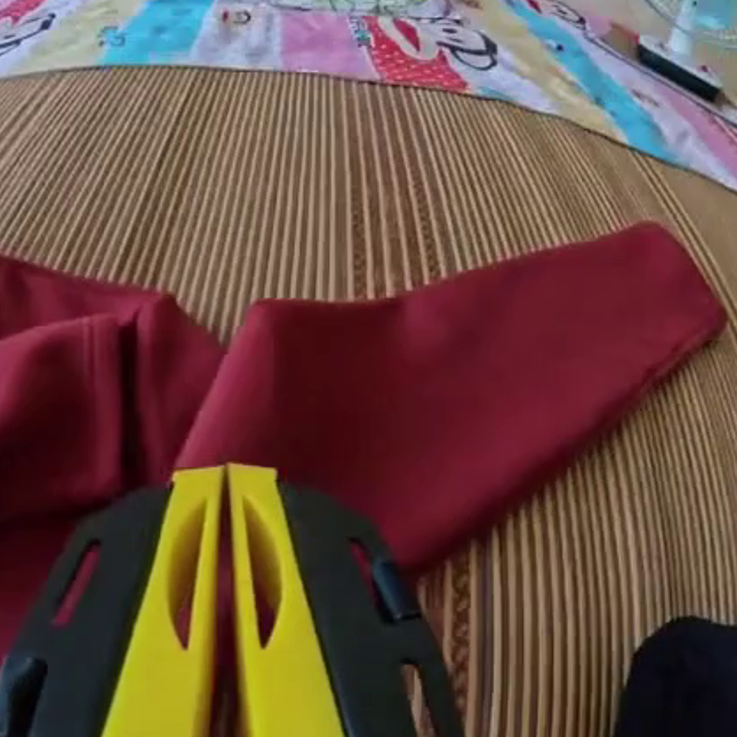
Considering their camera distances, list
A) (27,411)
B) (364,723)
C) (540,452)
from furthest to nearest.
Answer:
(540,452) → (27,411) → (364,723)

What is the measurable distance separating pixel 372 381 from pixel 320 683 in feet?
0.69

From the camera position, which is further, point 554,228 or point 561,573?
point 554,228

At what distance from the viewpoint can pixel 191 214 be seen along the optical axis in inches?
14.51

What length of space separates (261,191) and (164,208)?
0.266 ft

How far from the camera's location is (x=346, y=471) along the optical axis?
239 mm

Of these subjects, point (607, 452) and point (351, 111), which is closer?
point (607, 452)

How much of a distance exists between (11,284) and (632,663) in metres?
0.44

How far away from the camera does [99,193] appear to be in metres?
0.37

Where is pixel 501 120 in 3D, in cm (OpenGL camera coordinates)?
(17.0, 29.4, -57.1)

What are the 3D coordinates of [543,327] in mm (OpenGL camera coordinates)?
(122, 31, -347)

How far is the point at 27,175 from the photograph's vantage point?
0.38 m

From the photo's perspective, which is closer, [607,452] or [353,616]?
[353,616]

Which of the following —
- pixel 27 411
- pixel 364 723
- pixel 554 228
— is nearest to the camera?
pixel 364 723

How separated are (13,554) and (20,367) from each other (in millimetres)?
96

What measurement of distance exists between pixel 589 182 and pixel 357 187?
0.919 feet

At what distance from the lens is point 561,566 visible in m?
0.26

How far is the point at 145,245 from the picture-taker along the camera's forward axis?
33.9cm

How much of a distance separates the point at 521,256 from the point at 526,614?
25.8 cm

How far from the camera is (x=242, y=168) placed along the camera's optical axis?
42.0 centimetres

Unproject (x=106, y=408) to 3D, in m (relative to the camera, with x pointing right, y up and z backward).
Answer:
(-0.130, -0.016, -0.223)

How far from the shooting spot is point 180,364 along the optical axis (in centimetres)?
25.7

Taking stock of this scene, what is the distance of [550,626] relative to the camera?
0.24 m
